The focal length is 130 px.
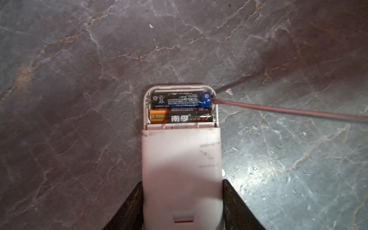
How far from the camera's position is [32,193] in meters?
0.098

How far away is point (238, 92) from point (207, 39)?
0.047m

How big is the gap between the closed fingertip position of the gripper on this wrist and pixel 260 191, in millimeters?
61

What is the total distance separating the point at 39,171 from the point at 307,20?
24.1cm

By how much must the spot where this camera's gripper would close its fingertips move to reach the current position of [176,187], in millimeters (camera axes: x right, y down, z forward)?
(-3, -7, -12)

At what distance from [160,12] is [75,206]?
0.157m

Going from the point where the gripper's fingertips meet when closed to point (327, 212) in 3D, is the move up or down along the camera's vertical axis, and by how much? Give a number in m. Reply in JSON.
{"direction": "down", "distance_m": 0.020}

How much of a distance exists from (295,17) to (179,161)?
14.2 cm

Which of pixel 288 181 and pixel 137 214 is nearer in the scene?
pixel 137 214

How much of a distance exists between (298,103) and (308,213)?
3.11 inches

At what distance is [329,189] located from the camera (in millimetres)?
99

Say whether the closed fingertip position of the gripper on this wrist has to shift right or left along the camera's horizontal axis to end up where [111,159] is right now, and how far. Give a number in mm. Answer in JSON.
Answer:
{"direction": "left", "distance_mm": 54}

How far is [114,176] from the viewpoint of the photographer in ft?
0.324

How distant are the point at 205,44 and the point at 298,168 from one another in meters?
0.116

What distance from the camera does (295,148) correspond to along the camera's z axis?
0.101 m

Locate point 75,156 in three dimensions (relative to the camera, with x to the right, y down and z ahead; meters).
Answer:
(-0.083, 0.030, 0.099)

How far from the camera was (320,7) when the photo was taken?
0.350ft

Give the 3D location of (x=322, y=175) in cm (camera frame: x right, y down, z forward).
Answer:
(10.9, 4.5, 10.0)

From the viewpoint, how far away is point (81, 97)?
10.2cm

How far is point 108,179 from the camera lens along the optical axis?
0.324 ft

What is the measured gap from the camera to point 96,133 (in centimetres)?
10.0

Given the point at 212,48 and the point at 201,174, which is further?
the point at 212,48

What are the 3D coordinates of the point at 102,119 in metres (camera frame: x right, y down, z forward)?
(-0.062, 0.004, 0.101)

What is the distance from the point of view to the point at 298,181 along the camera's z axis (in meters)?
0.100

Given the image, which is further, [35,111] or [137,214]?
[35,111]
